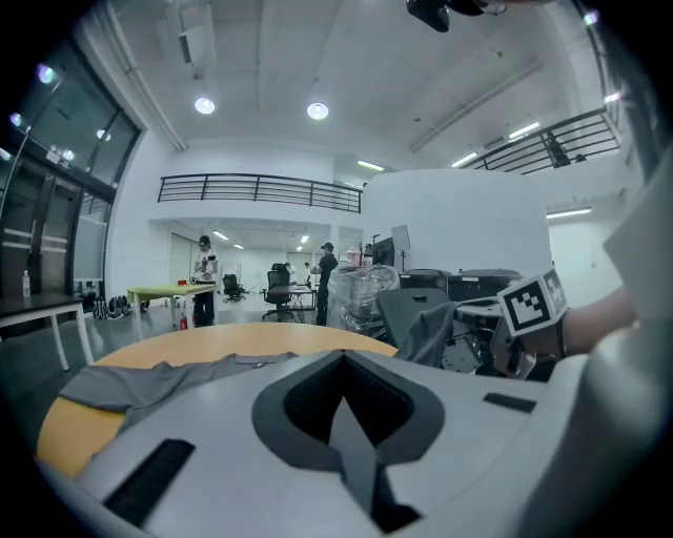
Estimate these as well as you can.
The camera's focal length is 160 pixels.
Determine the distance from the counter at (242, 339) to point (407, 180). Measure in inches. That's roughly 136.2 inches.
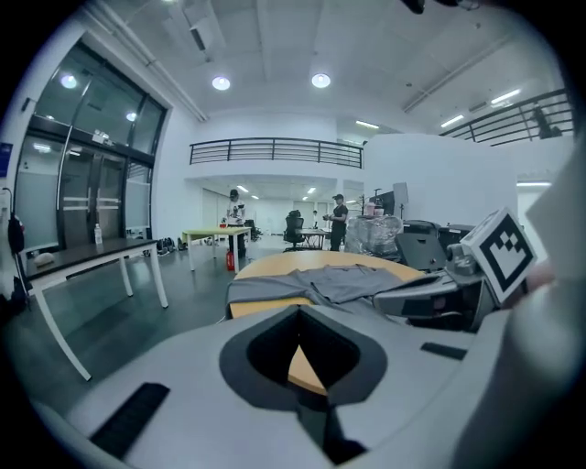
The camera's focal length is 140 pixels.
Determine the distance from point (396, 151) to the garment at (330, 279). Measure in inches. That's roughly 146.9 inches.
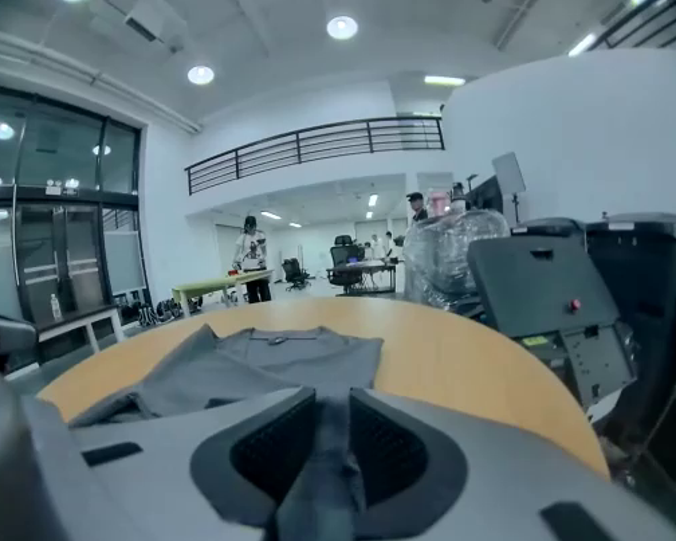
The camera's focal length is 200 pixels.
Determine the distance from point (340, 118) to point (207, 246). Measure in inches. That's roughly 185.6 inches.
